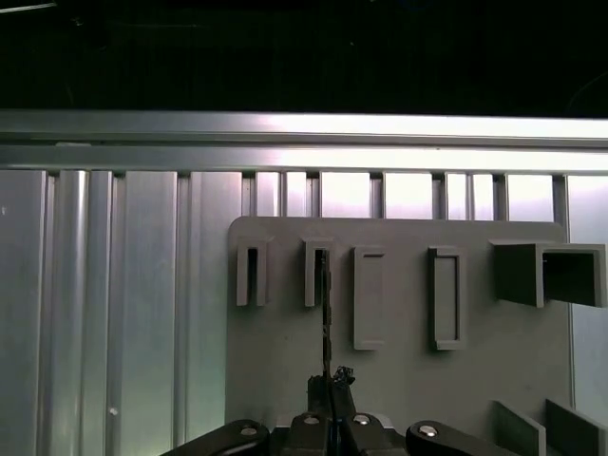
| real distance the grey fixture plate at <399, 381> to the surface at <154, 230> | 172 mm |
| distance between the surface at <297, 262> and the narrow slotted holder at <311, 275> | 16 mm |
| depth to the grey fixture plate at <399, 381> | 222 mm |
| dist the surface at <523, 281> to the surface at <371, 156> | 111 mm |
| viewer distance to the narrow slotted holder at <311, 275> | 211 mm |
| depth to the surface at <523, 281> | 199 mm |
| the surface at <371, 156> camera range | 234 mm |
